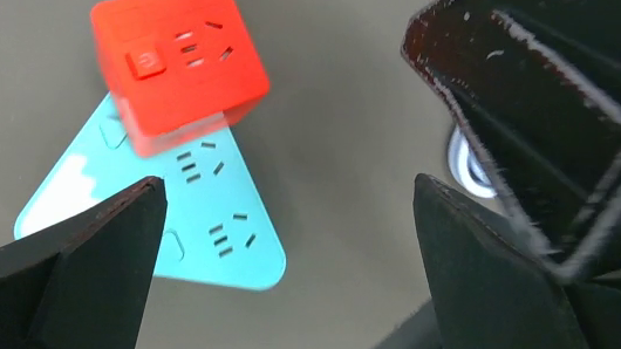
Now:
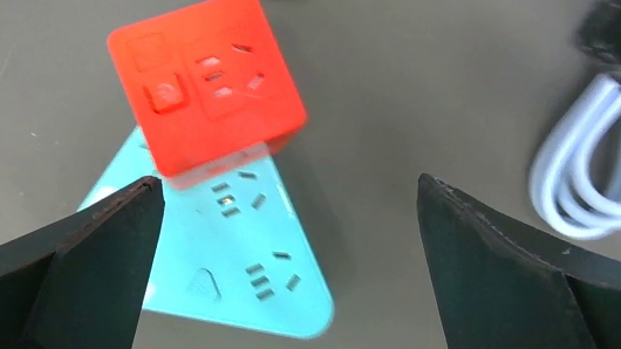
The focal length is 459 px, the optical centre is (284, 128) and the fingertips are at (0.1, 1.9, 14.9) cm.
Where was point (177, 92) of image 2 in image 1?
[156, 61]
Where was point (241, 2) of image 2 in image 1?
out of view
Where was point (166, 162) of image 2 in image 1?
[147, 123]
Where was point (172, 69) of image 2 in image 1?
[152, 41]
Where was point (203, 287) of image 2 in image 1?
[169, 248]
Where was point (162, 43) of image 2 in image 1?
[142, 17]
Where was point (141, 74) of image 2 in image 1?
[123, 44]
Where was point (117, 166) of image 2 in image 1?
[83, 139]
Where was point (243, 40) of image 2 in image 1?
[214, 18]
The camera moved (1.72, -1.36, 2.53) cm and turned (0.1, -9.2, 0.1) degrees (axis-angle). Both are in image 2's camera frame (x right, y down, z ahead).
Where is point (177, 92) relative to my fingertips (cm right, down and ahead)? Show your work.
Match in image 1: (156, 61)
Lens distortion: small
Without the rotation = (156, 61) rotated by (-0.1, 9.2, -0.1) degrees = (233, 64)
Disparity in x = 233 - 177 = 56 px
Pixels from centre = 233 - 284 = -51 px
Depth = (focal length * move right - pixels from centre * move ahead) / disparity = (459 * 1.72 - (-51) * 2.53) / 56 = (789.48 - (-129.03)) / 56 = 918.51 / 56 = 16.4 cm
Right of the camera = (x - centre x) * depth / focal length = (177 - 284) * 16.4 / 459 = -3.8 cm
Down from the camera = (y - centre y) * depth / focal length = (92 - 128) * 16.4 / 459 = -1.3 cm
From the fingertips = (right, down, depth) - fingertips = (-3.8, -1.3, 16.4) - (0.1, 1.9, 14.9) = (-3.9, -3.2, 1.5) cm
Is that point where the fingertips would close? no
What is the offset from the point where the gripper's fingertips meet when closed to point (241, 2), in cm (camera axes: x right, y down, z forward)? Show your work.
Match in image 1: out of view, so can't triangulate
Estimated depth ≈ 17.8 cm
Right of the camera = (x - centre x) * depth / focal length = (241 - 284) * 17.8 / 459 = -1.7 cm
Down from the camera = (y - centre y) * depth / focal length = (2 - 128) * 17.8 / 459 = -4.9 cm
From the fingertips = (right, down, depth) - fingertips = (-1.7, -4.9, 17.8) - (0.1, 1.9, 14.9) = (-1.8, -6.8, 2.9) cm
Is that point where the fingertips would close? no
